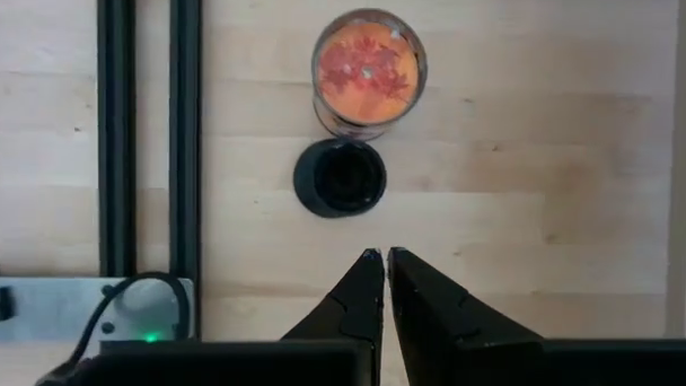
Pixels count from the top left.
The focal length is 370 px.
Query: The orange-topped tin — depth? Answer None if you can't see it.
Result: 25.5cm
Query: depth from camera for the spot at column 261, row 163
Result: 32.0cm
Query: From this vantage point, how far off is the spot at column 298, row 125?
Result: 32.2cm
